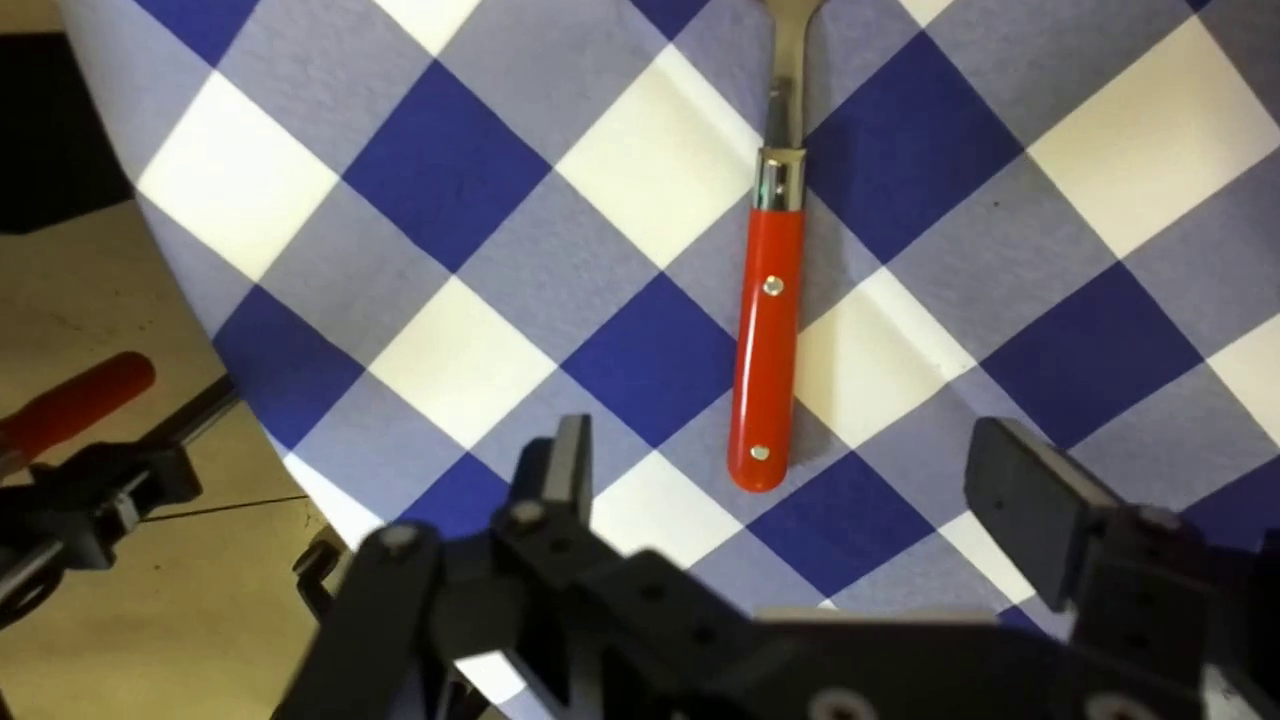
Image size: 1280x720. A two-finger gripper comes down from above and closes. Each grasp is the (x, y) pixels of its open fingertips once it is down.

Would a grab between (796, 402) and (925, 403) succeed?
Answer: No

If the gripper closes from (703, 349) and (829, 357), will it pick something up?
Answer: Yes

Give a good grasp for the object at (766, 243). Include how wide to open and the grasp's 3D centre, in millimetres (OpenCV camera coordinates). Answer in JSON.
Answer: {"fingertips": [[700, 294], [834, 298]], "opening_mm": 38, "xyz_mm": [36, -18, 208]}

